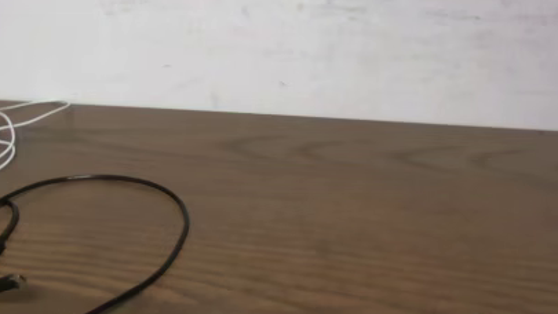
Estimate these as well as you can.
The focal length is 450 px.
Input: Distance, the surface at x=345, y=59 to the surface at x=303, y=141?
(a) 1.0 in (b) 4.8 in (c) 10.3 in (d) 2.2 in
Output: b
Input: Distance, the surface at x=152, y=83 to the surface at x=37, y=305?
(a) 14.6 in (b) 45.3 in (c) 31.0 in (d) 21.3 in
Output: a
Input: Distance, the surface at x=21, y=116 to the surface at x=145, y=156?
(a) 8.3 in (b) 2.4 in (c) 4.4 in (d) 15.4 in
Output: a
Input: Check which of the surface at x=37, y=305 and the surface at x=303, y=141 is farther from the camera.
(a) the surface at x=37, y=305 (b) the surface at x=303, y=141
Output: b
